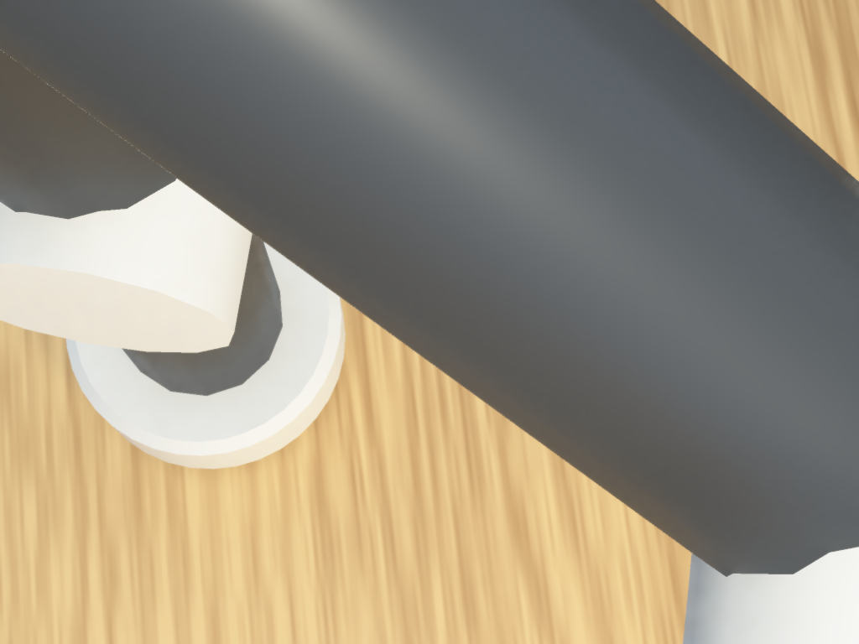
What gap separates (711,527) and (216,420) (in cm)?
32.9

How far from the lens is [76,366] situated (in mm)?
518

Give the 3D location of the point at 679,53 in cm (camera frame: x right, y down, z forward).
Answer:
(3.1, -3.3, 18.5)

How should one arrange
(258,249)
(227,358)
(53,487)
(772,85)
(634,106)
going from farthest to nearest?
(772,85) → (53,487) → (227,358) → (258,249) → (634,106)

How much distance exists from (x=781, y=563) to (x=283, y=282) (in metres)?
0.340

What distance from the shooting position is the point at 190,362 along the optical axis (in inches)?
18.46

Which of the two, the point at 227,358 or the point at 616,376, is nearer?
the point at 616,376

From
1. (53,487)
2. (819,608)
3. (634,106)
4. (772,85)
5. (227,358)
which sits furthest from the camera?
(772,85)

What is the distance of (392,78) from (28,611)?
0.408 m

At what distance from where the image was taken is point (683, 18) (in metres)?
0.589

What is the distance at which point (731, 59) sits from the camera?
58.5 cm

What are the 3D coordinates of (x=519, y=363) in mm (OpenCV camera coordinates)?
(11, 5, 186)

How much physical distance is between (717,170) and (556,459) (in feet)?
1.211

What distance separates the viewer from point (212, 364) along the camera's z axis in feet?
1.571

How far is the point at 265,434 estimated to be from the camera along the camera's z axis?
513 millimetres

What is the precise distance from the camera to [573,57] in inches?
6.81

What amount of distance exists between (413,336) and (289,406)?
0.326m

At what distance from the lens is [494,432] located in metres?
0.546

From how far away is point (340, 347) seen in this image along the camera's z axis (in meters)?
0.530

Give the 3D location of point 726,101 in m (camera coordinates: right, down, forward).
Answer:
(0.037, -0.027, 0.187)

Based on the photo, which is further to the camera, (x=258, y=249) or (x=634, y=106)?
(x=258, y=249)

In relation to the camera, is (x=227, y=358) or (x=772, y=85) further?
(x=772, y=85)
